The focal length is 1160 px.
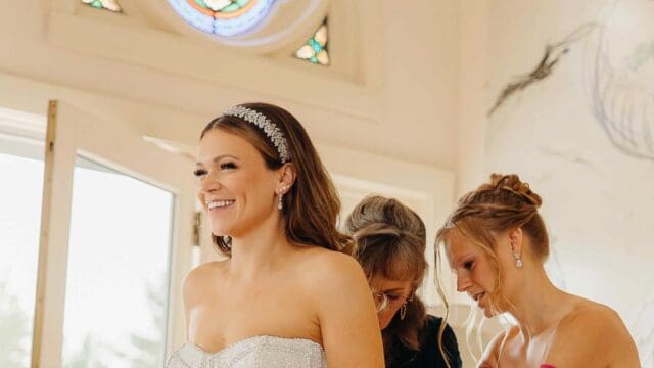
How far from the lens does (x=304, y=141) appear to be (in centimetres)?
297

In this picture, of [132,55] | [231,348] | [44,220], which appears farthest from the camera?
[132,55]

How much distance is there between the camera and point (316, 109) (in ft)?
18.8

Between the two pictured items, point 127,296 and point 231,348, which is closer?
point 231,348

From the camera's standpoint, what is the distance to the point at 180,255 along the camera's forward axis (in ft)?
16.8

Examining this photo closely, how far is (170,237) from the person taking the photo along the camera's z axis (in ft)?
16.7

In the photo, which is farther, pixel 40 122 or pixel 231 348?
pixel 40 122

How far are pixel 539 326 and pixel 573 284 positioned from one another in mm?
2015

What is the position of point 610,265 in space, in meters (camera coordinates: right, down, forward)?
(1.27, 0.36, 5.17)

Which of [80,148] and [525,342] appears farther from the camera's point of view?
[80,148]

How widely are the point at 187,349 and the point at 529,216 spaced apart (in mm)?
1159

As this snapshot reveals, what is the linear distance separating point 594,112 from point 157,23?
207cm

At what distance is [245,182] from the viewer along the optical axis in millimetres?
2855

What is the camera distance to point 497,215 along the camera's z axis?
11.3 feet

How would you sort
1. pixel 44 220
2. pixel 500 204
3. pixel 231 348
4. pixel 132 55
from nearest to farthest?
pixel 231 348 → pixel 500 204 → pixel 44 220 → pixel 132 55

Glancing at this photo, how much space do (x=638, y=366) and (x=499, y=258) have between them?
0.50 meters

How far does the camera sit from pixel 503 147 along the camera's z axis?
5945 millimetres

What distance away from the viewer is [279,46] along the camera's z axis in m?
5.77

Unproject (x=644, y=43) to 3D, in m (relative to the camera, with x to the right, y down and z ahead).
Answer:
(1.42, -0.63, 5.16)

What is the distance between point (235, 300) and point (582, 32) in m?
3.19

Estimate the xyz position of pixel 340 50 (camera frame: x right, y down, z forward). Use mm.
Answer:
(73, -703, 6094)

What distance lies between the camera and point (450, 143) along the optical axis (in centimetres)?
629

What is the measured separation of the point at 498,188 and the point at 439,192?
8.65ft
